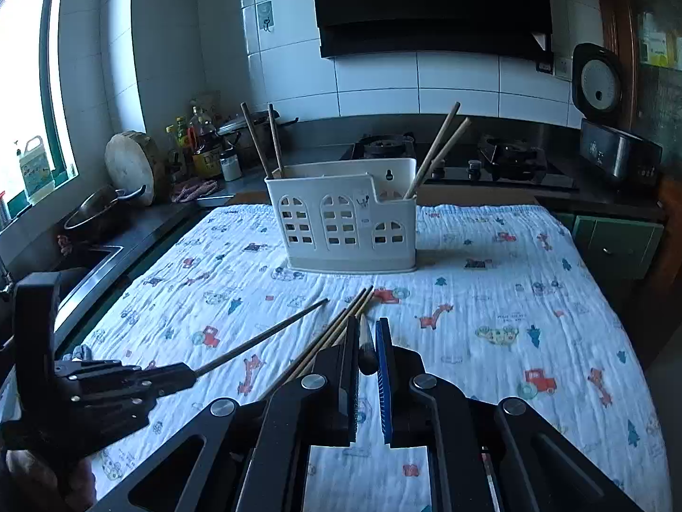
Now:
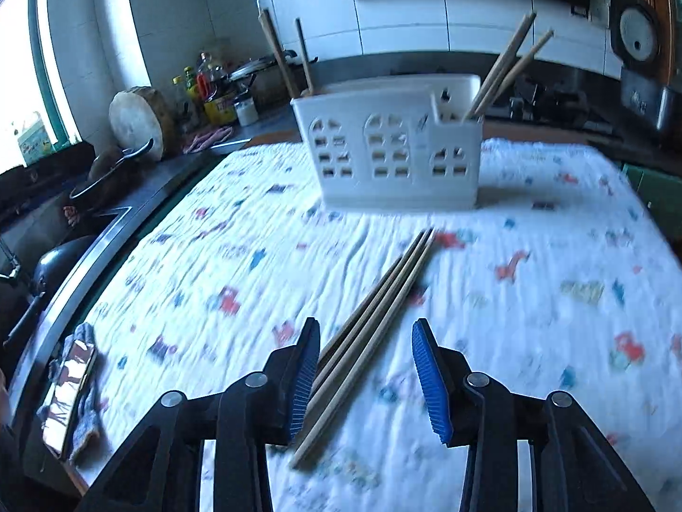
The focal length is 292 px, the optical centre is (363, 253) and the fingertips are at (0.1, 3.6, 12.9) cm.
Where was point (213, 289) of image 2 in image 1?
[198, 327]
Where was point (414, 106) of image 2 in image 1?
[358, 189]
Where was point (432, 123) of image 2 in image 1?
[373, 202]
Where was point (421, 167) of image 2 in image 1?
[365, 237]
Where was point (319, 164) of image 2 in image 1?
[286, 231]
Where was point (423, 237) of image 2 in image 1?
[365, 293]
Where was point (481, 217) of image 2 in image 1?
[417, 276]
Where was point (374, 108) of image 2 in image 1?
[328, 190]
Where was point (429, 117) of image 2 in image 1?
[370, 198]
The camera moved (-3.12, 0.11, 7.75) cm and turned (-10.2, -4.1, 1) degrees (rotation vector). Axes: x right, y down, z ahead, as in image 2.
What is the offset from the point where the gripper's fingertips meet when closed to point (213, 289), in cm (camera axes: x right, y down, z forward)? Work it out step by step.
Same point in image 1: (198, 327)
Lens distortion: too large to triangulate
Depth by eye ≈ 28.3 cm
Right of the camera ≈ -16.1 cm
Down from the camera ≈ 3.9 cm
From the fingertips = (right, down, depth) − fingertips = (-16.1, 3.9, 28.3) − (0.1, 3.6, 12.9) = (-16.2, 0.3, 15.4) cm
Is that point where the fingertips would close? no
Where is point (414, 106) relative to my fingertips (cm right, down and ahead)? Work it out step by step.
Same point in image 1: (358, 189)
Lens distortion: too large to triangulate
Depth by eye ≈ 24.2 cm
Right of the camera ≈ 4.8 cm
Down from the camera ≈ -13.6 cm
From the fingertips = (right, down, depth) − fingertips = (4.8, -13.6, 24.2) − (0.1, 3.6, 12.9) = (4.7, -17.2, 11.3) cm
Is that point where the fingertips would close? no
